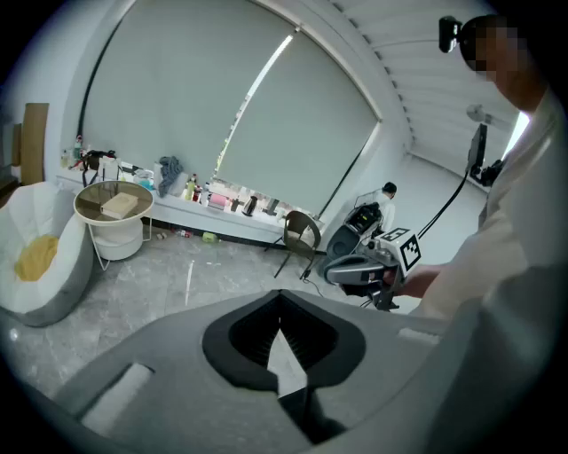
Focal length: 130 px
Input: What's the as-the-crow-flies distance from the spot at (x=334, y=168) to the spot at (x=239, y=254)?
A: 1.74 m
B: 2.62 m
Output: A
Input: What's the as-the-crow-flies distance from the spot at (x=271, y=188) to the spot at (x=402, y=191)?
A: 2.46 m
B: 4.70 m
Output: A
Input: What's the as-the-crow-flies distance from the spot at (x=274, y=108) to the spot at (x=389, y=152)?
A: 2.06 m
B: 1.11 m
C: 3.82 m
Output: A
Input: In terms of distance from the camera, does the spot at (x=274, y=108) exceed the spot at (x=389, y=152)?
A: No
B: Yes
Output: A
Input: What is the distance between the camera and the spot at (x=402, y=191)?
A: 2.02 m
B: 1.16 m
C: 6.16 m
D: 3.53 m
Output: A
Input: Give me the range from the camera to the spot at (x=271, y=188).
A: 0.76 m
B: 3.56 m
C: 1.64 m
D: 0.35 m
Output: C
Input: Depth-wise, how much farther is the spot at (x=334, y=168) than the spot at (x=280, y=125)?
A: 0.78 m
B: 0.28 m
C: 0.55 m
D: 0.39 m
Output: C
Input: Depth of the spot at (x=239, y=254) from the viewer?
A: 0.49 m
B: 0.72 m
C: 1.05 m
D: 1.53 m
Output: D
